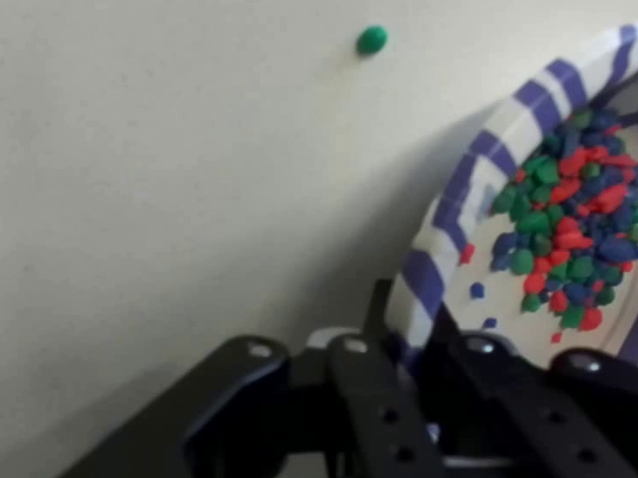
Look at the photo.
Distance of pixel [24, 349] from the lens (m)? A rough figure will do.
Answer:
0.14 m
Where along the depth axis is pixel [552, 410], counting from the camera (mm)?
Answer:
101 mm
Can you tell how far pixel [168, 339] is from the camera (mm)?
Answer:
160 mm
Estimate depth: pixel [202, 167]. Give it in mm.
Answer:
146 mm
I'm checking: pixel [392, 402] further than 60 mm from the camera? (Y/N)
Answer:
Y
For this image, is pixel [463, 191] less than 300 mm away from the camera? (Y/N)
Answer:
Y
